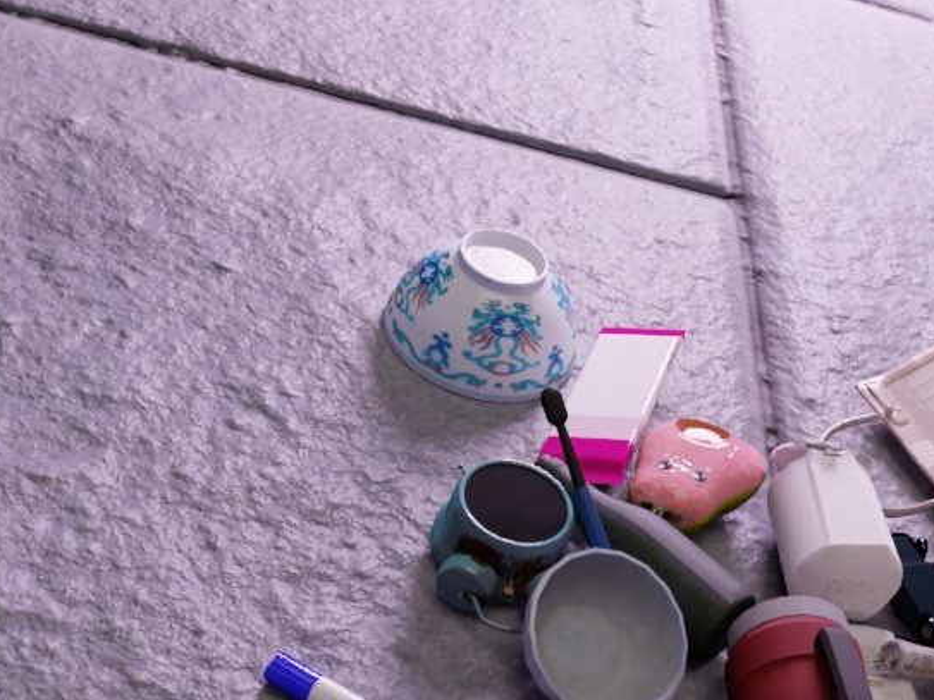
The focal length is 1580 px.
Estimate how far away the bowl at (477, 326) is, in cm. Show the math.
Edges: (379, 320), (574, 321)
Actual span ≈ 14.0 cm
Span in pixels = √((574 - 379)² + (321 - 320)²) = 195 px
Depth = focal length · actual span / span in pixels = 1580 · 14.0 / 195 = 113.4 cm
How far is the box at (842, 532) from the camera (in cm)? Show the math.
Edges: (813, 444), (856, 622)
Actual span ≈ 12.4 cm
Span in pixels = √((856 - 813)² + (622 - 444)²) = 183 px
Depth = focal length · actual span / span in pixels = 1580 · 12.4 / 183 = 107.1 cm
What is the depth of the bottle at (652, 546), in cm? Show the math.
Edges: (555, 458), (712, 658)
Actual span ≈ 16.4 cm
Span in pixels = √((712 - 555)² + (658 - 458)²) = 254 px
Depth = focal length · actual span / span in pixels = 1580 · 16.4 / 254 = 102.0 cm
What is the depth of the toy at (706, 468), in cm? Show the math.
Edges: (642, 440), (748, 501)
Actual span ≈ 8.4 cm
Span in pixels = √((748 - 642)² + (501 - 440)²) = 122 px
Depth = focal length · actual span / span in pixels = 1580 · 8.4 / 122 = 108.8 cm
